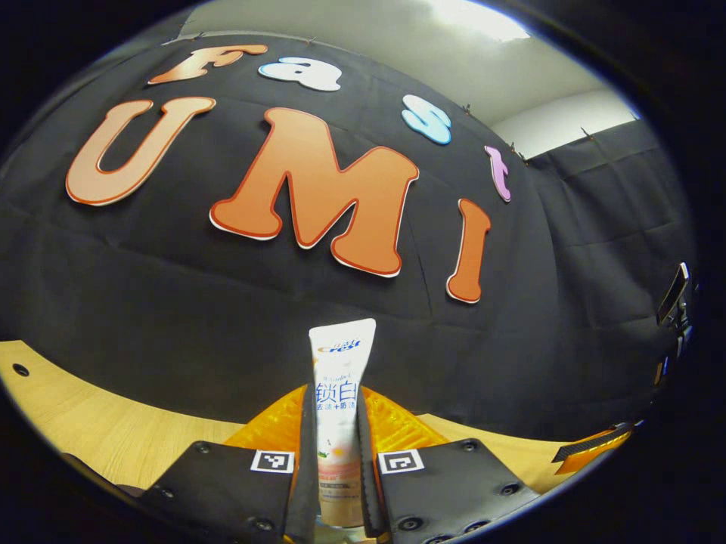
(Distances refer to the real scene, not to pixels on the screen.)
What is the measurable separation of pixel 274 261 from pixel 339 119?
0.423m

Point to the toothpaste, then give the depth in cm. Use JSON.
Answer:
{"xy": [337, 408], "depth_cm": 10.3}

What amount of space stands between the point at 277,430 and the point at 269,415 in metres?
0.014

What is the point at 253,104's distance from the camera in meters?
0.375

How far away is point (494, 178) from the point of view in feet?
2.681

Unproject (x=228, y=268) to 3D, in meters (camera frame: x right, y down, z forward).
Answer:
(-0.222, -0.008, 0.359)

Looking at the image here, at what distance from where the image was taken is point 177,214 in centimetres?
30.8

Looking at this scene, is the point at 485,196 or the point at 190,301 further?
the point at 485,196

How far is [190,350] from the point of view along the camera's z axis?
1.034ft

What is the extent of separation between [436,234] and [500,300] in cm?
38.0

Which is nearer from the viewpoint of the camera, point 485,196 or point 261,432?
point 261,432

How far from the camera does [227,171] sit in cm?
35.2

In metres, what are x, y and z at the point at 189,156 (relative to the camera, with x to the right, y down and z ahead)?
(-0.309, -0.251, 0.312)

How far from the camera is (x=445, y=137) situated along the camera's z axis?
0.682 metres

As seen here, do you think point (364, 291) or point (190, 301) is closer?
point (190, 301)

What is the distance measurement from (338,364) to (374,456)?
0.230 feet

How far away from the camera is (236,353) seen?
1.172 feet

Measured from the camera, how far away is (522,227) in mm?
902
